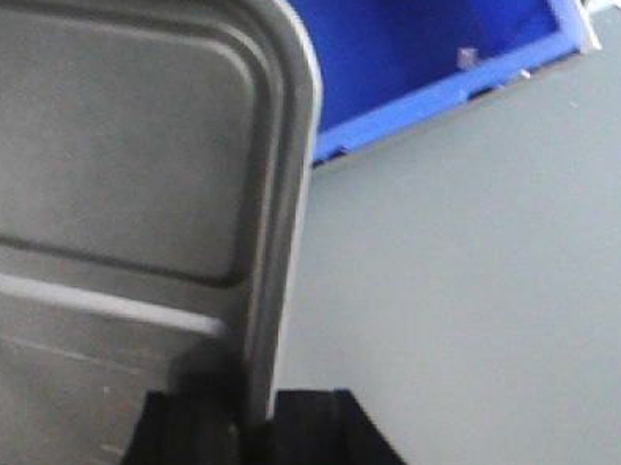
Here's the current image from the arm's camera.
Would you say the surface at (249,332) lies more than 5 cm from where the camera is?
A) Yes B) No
A
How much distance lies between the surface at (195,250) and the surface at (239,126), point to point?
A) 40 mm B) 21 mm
B
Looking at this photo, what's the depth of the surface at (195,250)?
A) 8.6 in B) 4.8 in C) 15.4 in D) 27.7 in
B
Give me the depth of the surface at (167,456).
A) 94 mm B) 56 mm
A
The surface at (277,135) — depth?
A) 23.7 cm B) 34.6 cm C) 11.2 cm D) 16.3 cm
C
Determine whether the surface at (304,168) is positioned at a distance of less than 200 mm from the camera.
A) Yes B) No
A
